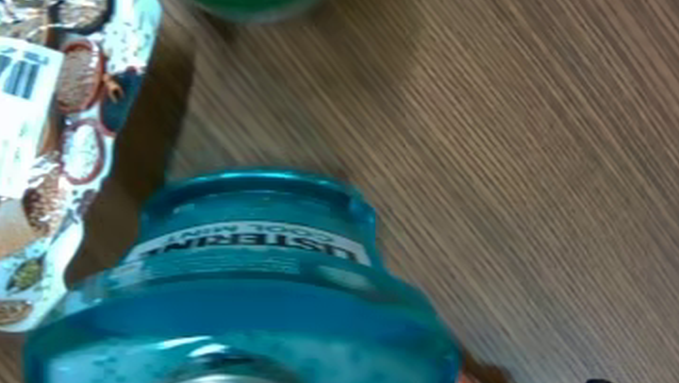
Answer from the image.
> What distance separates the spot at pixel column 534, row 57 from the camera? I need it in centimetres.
Approximately 22.8 cm.
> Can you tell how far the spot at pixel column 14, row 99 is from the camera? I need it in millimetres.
Approximately 184 mm.
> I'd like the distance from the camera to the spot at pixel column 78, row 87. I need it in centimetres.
Approximately 18.8 cm.
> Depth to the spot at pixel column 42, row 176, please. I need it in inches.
Approximately 7.4 in.
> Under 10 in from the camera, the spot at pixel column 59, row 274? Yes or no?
Yes.
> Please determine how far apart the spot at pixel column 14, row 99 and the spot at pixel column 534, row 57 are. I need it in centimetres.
Approximately 18.0 cm.
